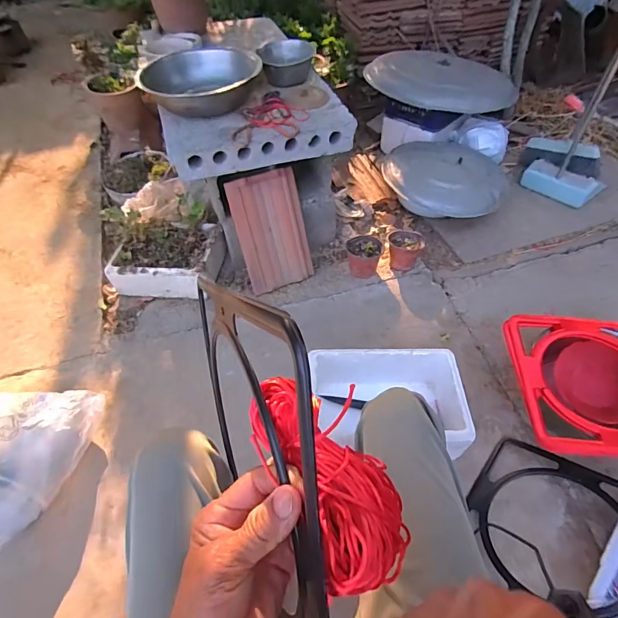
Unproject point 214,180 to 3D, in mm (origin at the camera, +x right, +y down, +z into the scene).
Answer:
(-264, -359, 1117)

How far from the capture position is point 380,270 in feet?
4.299

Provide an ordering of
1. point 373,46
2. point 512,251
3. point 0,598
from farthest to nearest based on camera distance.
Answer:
1. point 373,46
2. point 512,251
3. point 0,598

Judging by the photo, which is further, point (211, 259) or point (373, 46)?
point (373, 46)

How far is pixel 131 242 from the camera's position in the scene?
4.191 feet

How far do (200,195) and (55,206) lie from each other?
1.948 ft

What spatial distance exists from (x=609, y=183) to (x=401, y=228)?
3.281 feet

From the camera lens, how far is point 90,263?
4.430ft

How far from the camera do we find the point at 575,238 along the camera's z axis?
142.5 cm

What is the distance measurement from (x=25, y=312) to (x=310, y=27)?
7.322ft

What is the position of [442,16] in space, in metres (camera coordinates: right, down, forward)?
(0.713, -1.562, 2.116)

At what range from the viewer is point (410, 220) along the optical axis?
152.1 cm

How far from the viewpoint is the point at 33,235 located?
1.423 meters

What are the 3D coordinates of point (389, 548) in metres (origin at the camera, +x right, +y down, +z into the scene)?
(0.048, 0.144, 0.231)

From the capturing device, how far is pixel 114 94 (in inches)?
66.84

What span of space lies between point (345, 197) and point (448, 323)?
2.232 ft

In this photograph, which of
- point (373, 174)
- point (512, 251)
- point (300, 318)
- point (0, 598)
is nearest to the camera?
point (0, 598)

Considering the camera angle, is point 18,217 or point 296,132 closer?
point 296,132

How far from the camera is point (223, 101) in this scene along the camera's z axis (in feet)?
3.503

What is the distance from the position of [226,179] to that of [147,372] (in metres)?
0.566

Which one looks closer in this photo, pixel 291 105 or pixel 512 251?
pixel 291 105

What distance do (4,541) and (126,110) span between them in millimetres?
1676

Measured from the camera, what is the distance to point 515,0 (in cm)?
186.6
